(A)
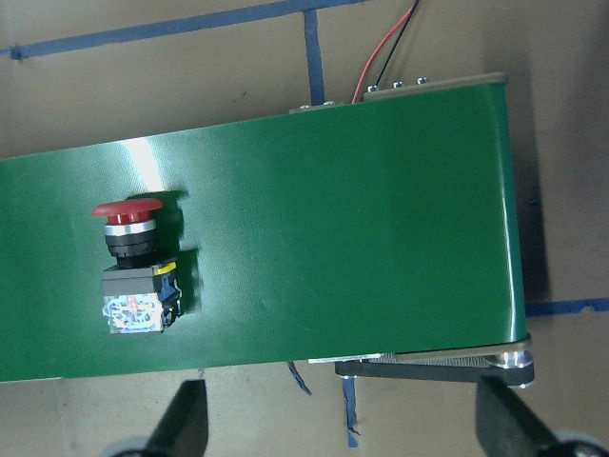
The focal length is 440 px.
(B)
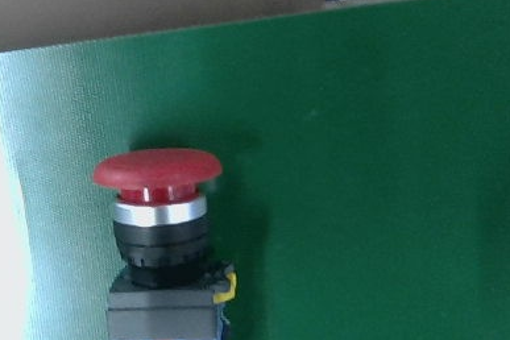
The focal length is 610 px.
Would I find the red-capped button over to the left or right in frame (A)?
left
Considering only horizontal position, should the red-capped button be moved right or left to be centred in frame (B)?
right
